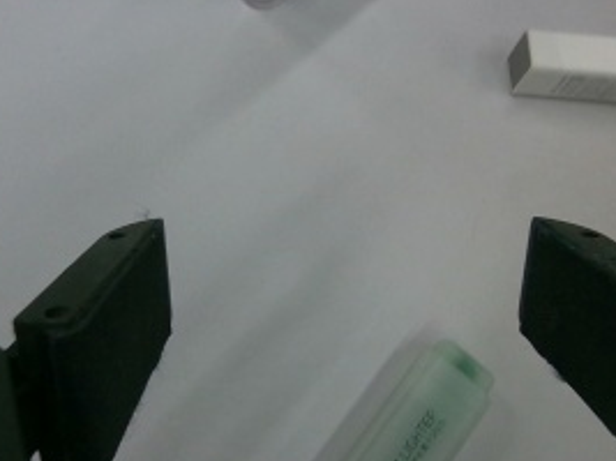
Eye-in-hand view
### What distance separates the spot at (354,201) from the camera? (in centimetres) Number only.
18

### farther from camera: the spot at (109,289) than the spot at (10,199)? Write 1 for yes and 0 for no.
0

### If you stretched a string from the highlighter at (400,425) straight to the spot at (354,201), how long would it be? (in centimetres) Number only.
8

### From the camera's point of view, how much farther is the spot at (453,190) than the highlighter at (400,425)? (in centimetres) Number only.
4

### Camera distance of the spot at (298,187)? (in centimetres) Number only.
18

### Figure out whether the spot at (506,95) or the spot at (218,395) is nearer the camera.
spot at (218,395)

